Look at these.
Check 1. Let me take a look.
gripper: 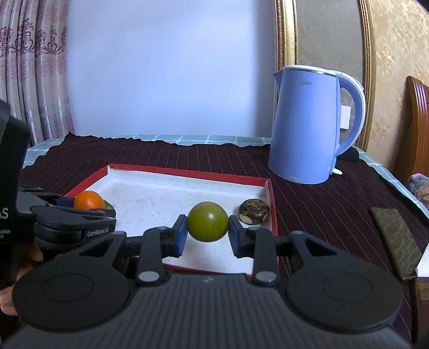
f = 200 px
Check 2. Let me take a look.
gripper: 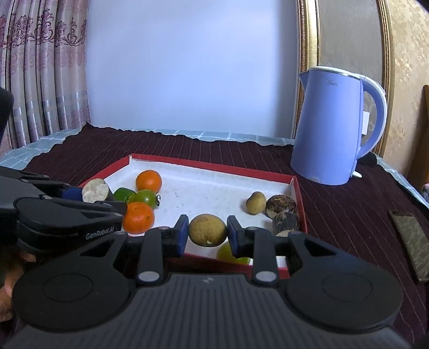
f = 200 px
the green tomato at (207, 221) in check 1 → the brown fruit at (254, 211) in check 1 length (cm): 15.4
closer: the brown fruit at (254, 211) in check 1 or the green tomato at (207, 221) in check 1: green tomato
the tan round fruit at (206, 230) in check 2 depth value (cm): 12.8
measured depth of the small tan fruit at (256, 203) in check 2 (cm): 26.5
